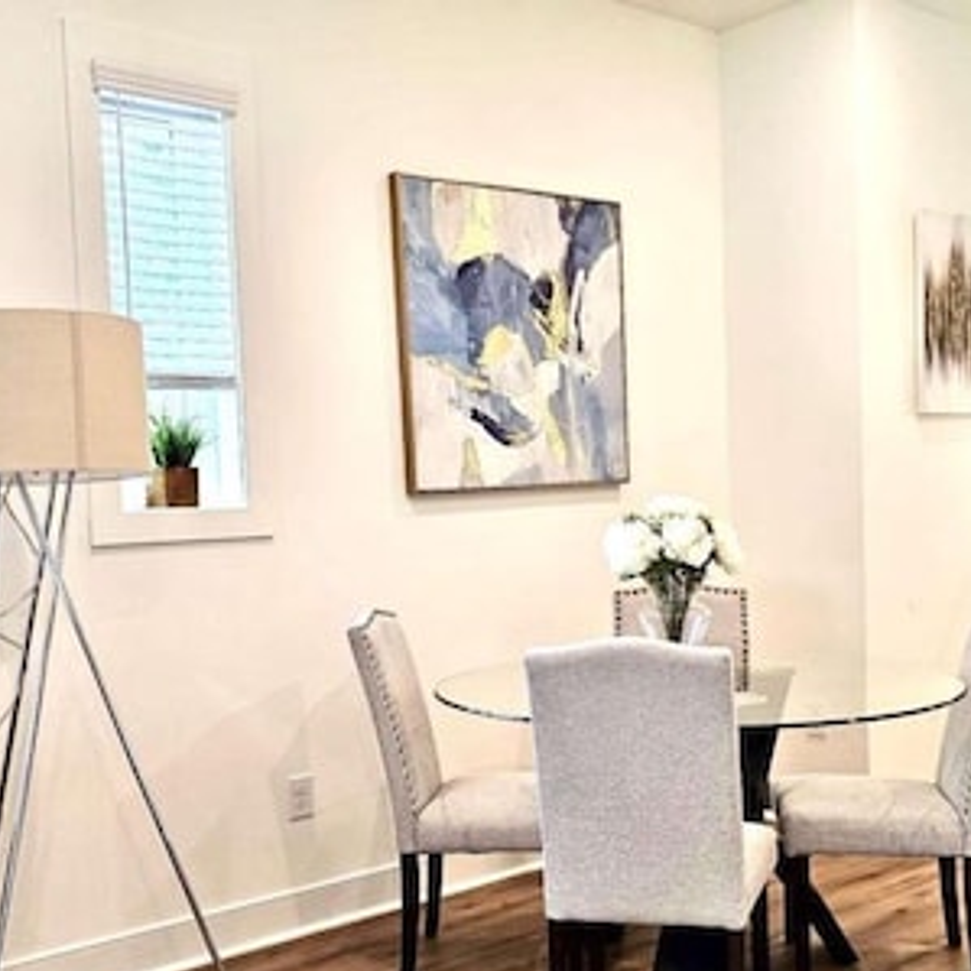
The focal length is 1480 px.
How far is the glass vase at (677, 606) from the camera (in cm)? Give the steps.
Edges: (673, 562), (673, 642)
Physical size ≈ 19.6 cm
Size in pixels = 642 - 562 = 80 px
Distance from the camera = focal length × physical size / size in pixels = 1480 × 19.6 / 80 = 362.6 cm
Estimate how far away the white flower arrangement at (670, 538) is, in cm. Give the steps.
Edges: (601, 545), (737, 542)
Physical size ≈ 32.7 cm
Size in pixels = √((737 - 601)² + (545 - 542)²) = 136 px
Distance from the camera = focal length × physical size / size in pixels = 1480 × 32.7 / 136 = 355.9 cm
